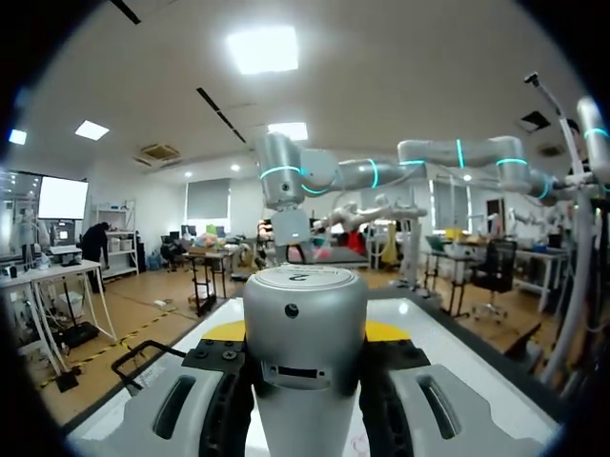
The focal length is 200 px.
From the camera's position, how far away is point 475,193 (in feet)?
12.44

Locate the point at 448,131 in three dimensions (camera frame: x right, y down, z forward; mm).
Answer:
(2332, -1754, 2474)

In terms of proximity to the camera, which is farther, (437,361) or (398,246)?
(398,246)

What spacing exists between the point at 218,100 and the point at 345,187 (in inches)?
95.46

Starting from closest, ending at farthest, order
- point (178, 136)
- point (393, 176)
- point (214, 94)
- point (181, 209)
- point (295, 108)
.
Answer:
point (393, 176) → point (214, 94) → point (295, 108) → point (178, 136) → point (181, 209)

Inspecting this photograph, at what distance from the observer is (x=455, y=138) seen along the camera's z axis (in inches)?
102.91

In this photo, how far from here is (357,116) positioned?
2546 mm

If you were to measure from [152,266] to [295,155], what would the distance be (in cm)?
530.0

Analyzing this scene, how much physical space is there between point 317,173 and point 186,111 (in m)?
2.76

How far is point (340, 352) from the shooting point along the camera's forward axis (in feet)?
0.22

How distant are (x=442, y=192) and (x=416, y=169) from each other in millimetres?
4708

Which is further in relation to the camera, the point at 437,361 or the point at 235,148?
the point at 235,148

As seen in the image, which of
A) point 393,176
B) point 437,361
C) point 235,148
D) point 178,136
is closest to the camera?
point 437,361

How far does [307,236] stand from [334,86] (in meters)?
2.26

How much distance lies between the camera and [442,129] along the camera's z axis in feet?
8.07

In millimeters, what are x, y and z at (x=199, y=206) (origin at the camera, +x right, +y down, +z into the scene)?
(-2933, -792, 4777)

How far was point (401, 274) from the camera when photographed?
219.6 cm

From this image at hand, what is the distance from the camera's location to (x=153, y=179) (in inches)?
157.71

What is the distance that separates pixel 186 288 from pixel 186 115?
2.75 m

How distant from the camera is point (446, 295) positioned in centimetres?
236.0

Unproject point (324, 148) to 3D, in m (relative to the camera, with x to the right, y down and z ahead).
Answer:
(0.300, -1.801, 3.862)

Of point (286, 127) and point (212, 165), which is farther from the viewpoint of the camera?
point (212, 165)

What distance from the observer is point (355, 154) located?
3901mm
